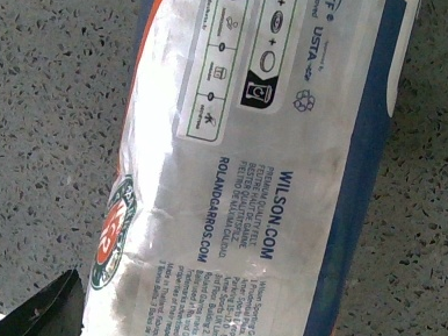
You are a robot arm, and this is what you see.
the can at pixel <281, 2> forward distance from tips along the tool axis (centimeters) ... 2.1
planar fingertip move to the can at pixel <281, 2> (centimeters; positive means left and up) ... -0.2, 5.5
